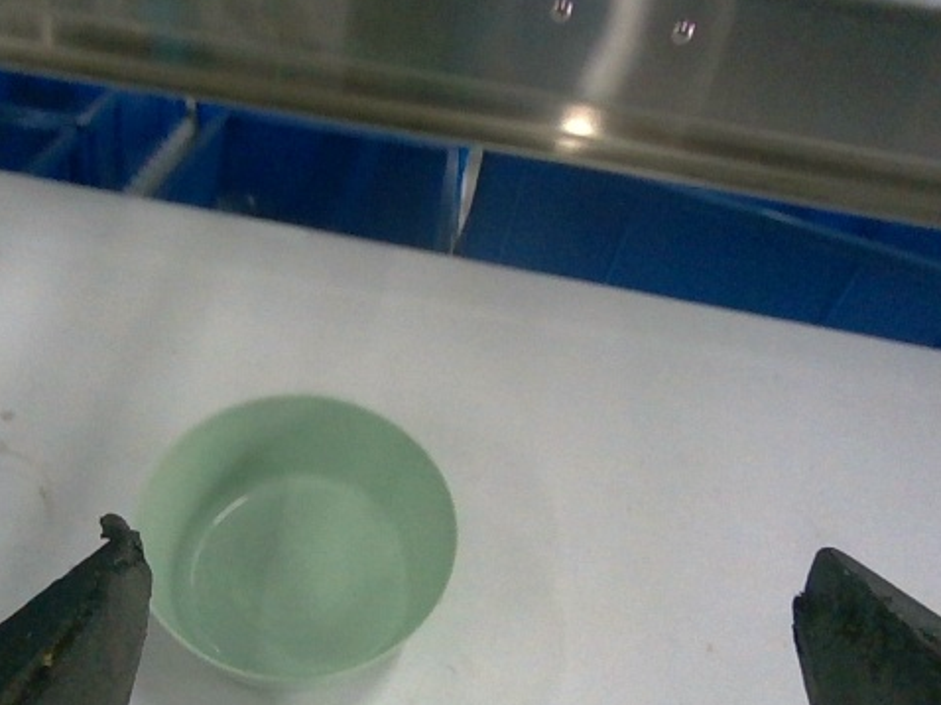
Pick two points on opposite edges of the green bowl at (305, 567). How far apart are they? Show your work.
Actual size ≈ 11.4 cm
Edges: (275, 397), (326, 678)
Apparent size = √((326 - 275)² + (678 - 397)²) = 286 px
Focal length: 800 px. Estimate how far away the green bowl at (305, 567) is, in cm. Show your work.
Depth = focal length · actual size / apparent size = 800 · 11.4 / 286 = 31.9 cm
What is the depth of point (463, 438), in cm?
39.0
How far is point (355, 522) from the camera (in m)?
0.349
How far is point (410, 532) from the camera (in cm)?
33.7
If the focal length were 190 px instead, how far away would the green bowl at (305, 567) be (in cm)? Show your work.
Depth = focal length · actual size / apparent size = 190 · 11.4 / 286 = 7.6 cm
